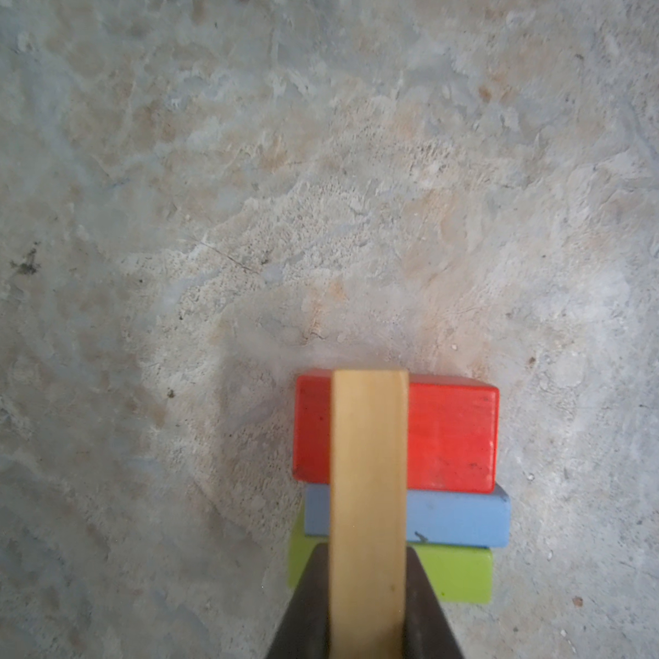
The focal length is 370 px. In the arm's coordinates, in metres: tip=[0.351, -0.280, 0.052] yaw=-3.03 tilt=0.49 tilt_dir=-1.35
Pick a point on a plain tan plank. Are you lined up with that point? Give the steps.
Plain tan plank: pixel (368, 485)
Where the gripper would land: (353, 564)
Gap right in the image ≈ 0.005 m
Gap up in the image ≈ 0.027 m
Image right, in the arm's axes = (cos(yaw), sin(yaw)) = (cos(-3.03), sin(-3.03)) = (-0.994, -0.111)
Image up, in the arm's axes = (-sin(yaw), cos(yaw)) = (0.111, -0.994)
Move = gap right × image right + gap up × image up = 0.005 × (-0.994, -0.111) + 0.027 × (0.111, -0.994) = (-0.002, -0.027) m
Goal = tip + move = (0.351, -0.280) + (-0.002, -0.027) = (0.349, -0.307) m
Length of the move = √((-0.002)² + (-0.027)²) = 0.027 m
Lined up (within 0.02 m)? 0.027 ≥ 0.02, so no
